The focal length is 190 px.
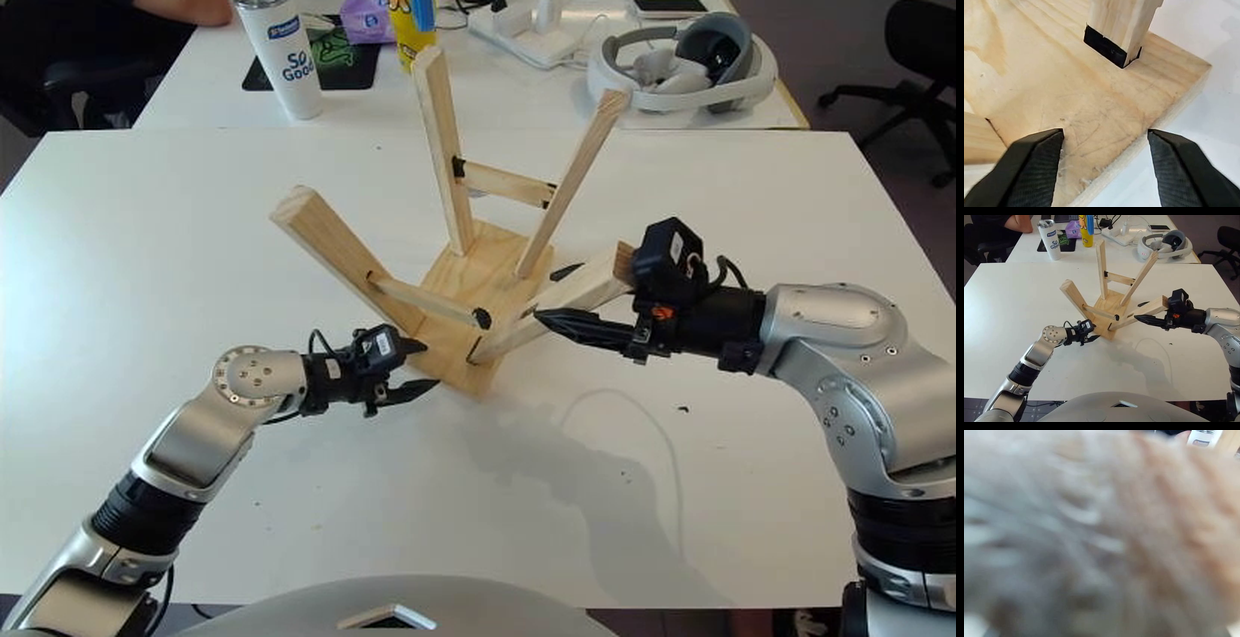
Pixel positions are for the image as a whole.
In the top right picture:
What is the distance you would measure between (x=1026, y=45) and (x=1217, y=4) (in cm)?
17.9

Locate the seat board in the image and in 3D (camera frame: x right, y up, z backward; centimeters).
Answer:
[1049,71], at (-3.6, 2.2, -13.2)

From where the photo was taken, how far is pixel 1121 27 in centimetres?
10.8

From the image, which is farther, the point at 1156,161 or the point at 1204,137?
the point at 1204,137

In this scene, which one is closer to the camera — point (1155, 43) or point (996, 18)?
point (1155, 43)

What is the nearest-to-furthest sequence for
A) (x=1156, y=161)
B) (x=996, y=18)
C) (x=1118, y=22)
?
(x=1156, y=161)
(x=1118, y=22)
(x=996, y=18)

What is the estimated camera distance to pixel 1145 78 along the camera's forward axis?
0.382 ft

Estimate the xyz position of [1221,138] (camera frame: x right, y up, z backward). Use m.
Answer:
(0.083, -0.025, -0.129)

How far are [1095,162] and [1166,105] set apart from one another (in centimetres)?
5.1

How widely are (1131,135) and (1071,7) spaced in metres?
0.124

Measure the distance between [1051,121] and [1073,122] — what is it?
0.015m

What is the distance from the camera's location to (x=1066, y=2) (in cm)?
17.0

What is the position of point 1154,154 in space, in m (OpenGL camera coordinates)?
(0.024, -0.024, -0.086)

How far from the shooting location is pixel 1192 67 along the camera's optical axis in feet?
0.385

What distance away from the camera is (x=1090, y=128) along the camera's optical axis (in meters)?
0.104

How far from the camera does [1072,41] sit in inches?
5.65

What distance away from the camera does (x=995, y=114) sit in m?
0.123

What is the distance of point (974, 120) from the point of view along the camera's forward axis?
11.3 cm
